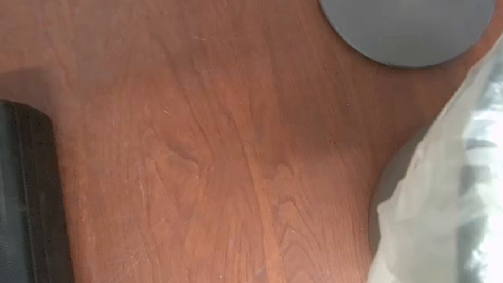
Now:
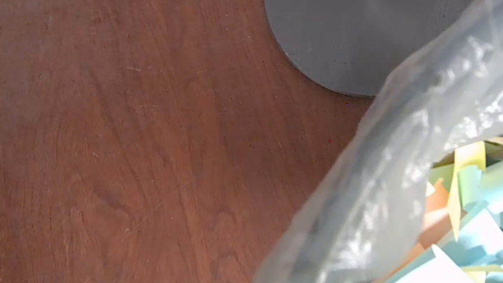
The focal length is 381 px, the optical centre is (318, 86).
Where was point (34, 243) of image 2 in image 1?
[113, 188]
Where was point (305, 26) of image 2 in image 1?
[351, 6]
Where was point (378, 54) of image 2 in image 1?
[415, 32]
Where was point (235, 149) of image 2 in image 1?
[291, 110]
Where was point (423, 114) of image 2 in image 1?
out of view
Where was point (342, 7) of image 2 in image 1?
out of view
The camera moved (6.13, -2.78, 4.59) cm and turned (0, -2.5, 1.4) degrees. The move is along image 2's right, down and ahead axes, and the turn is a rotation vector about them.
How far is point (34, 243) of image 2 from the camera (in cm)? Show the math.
In image 1: (113, 188)
Lens distortion: small, but non-square pixels can throw off triangulation
Depth ~ 30.7 cm
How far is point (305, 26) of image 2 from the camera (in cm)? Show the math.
In image 1: (351, 6)
Lens distortion: small, but non-square pixels can throw off triangulation
Depth ~ 34.1 cm
